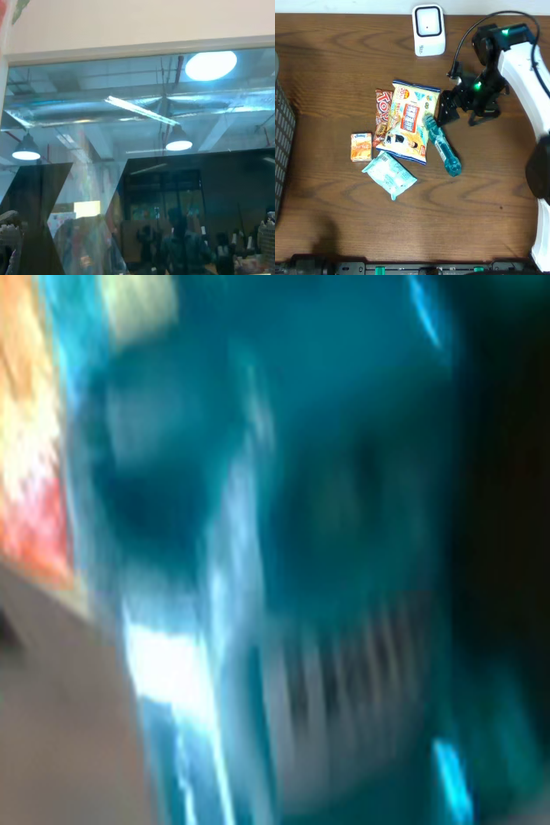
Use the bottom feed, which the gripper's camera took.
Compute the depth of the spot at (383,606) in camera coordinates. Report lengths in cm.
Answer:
16.6 cm
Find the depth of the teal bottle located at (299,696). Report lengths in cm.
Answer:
15.9 cm
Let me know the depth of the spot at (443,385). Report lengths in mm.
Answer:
164 mm
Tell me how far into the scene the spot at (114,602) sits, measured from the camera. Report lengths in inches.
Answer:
6.0 in
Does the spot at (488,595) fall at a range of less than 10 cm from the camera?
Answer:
No
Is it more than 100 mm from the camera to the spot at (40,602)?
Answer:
Yes
